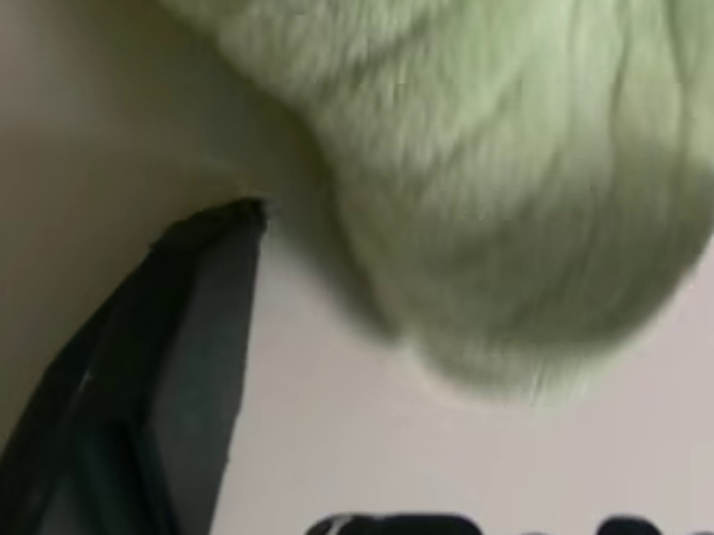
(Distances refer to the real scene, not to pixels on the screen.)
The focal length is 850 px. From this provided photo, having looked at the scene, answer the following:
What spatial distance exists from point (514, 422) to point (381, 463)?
3.2 cm

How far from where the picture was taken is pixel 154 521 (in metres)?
0.09

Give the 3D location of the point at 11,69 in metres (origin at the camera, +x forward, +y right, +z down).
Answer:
(0.116, -0.046, -0.026)

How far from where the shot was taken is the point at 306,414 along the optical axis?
0.14m

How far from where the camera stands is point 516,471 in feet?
0.53

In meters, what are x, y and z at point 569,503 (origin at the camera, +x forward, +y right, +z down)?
(0.170, 0.043, 0.047)

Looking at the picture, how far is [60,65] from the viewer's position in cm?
12.0

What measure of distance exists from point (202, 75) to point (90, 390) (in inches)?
2.43

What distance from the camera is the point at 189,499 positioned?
9.3 cm

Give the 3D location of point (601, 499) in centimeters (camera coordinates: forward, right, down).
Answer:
(17.6, 5.1, 4.8)

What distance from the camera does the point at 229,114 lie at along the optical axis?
134mm

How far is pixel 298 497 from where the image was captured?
0.443ft

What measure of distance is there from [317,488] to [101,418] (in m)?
0.06

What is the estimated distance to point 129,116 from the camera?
0.410 ft

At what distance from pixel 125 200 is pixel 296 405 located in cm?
4.1

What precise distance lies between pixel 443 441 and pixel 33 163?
0.08 meters

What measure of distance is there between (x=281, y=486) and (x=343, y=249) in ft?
0.13

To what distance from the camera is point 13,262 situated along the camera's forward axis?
0.373ft
